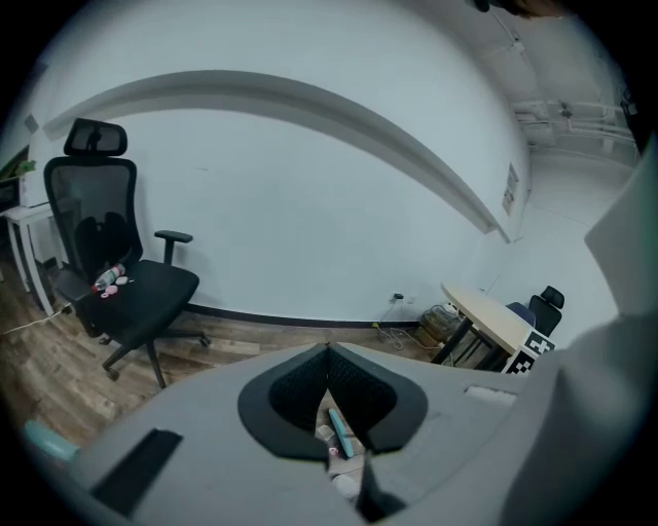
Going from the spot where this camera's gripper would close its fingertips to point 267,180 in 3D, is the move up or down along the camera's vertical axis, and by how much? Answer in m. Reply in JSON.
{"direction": "up", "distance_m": 0.504}

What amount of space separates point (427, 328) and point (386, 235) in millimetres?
1192

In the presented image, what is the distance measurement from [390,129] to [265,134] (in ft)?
2.222

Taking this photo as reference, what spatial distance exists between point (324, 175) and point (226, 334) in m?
1.184

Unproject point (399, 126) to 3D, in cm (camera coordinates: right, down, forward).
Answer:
(38.2, -73.6, 62.1)

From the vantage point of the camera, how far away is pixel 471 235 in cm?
129.2

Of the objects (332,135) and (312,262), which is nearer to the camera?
(332,135)

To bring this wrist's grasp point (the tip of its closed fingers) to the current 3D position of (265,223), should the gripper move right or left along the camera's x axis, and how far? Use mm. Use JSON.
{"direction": "left", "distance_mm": 357}

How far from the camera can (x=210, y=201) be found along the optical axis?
0.702 meters

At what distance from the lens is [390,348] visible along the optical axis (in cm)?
122.4

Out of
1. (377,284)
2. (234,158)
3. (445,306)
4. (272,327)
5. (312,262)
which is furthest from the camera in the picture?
(445,306)

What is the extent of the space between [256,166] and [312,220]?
425mm

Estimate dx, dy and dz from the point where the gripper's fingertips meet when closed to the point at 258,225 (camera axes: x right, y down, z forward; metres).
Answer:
(-0.399, -0.277, 0.716)

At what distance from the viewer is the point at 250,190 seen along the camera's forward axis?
73.8 centimetres

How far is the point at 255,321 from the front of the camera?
3.548ft

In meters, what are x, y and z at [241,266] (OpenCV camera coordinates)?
(-0.540, 0.012, 0.901)

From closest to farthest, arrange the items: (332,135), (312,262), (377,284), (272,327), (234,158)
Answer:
(234,158), (332,135), (312,262), (272,327), (377,284)

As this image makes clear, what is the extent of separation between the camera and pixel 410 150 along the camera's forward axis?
80.9 centimetres

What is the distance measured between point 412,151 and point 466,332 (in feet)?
4.302

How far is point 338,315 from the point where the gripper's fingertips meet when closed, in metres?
1.218

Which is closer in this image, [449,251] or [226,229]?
[226,229]

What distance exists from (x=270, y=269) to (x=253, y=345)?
523 mm

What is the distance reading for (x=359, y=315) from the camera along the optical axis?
1.326 meters

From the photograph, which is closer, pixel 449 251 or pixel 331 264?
pixel 331 264

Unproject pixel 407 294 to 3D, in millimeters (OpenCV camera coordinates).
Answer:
(761, 282, 1370)

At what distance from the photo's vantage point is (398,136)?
0.707 m

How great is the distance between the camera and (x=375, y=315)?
4.535 feet
